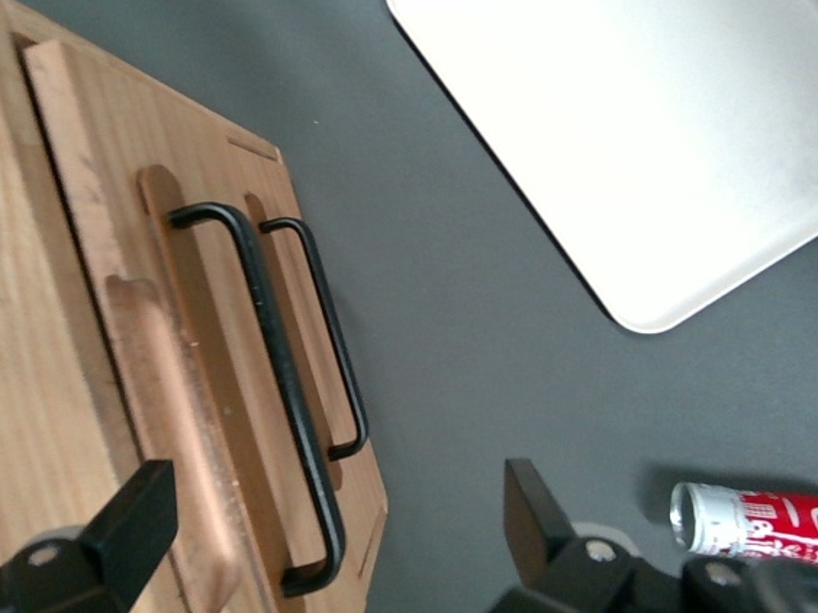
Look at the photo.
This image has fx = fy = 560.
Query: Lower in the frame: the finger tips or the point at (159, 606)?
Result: the point at (159, 606)
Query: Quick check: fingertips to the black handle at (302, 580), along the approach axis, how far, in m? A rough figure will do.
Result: 0.07
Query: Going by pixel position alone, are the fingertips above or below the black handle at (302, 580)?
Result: above
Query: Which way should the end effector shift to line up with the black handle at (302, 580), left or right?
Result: left
